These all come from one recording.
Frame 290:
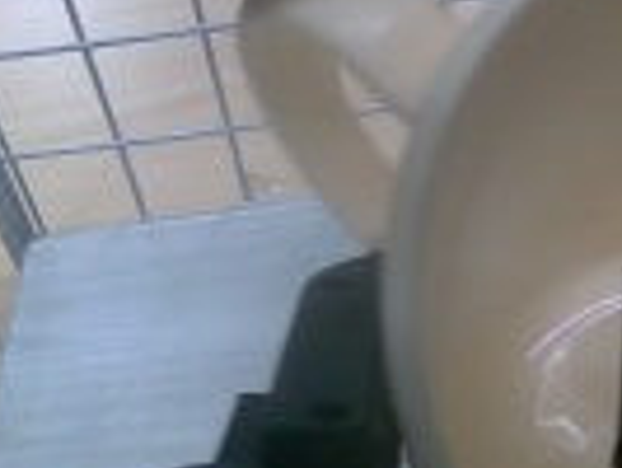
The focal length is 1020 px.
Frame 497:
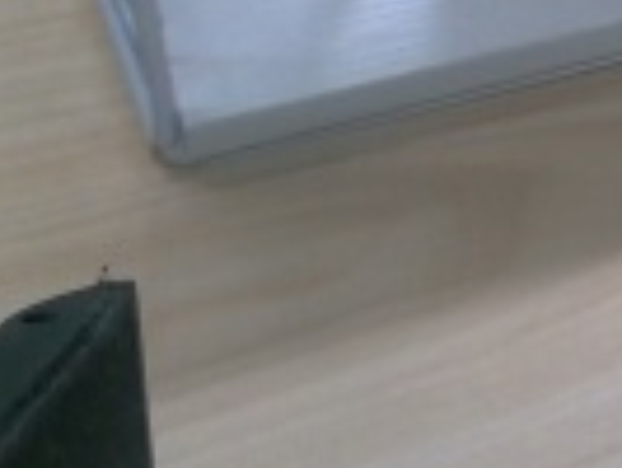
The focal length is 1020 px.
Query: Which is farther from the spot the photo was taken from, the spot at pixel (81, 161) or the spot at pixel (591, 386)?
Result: The spot at pixel (81, 161)
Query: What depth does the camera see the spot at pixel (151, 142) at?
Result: About 21.2 cm
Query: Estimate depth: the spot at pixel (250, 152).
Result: About 21.1 cm
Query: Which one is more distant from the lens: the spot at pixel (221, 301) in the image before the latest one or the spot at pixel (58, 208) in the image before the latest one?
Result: The spot at pixel (58, 208) in the image before the latest one
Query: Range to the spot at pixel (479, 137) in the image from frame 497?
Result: About 21.3 cm
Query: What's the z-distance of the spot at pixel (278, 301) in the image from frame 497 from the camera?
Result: About 18.8 cm
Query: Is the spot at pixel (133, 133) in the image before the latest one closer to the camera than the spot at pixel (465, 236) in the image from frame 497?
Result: No
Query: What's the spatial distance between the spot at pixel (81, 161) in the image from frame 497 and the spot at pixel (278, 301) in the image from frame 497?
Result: About 5.3 cm
